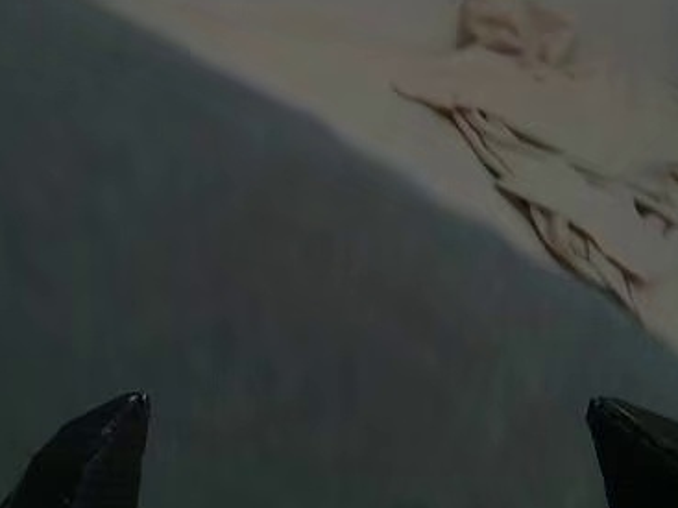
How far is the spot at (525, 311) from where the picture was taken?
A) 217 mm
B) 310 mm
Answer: A
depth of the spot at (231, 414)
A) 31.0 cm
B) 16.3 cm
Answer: B
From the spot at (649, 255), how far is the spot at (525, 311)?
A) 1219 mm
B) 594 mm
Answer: B
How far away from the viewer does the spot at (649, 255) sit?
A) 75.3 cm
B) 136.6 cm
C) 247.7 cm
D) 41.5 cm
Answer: A
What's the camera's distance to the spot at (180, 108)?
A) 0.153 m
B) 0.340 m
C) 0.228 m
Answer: C
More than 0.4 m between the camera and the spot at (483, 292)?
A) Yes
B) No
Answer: B
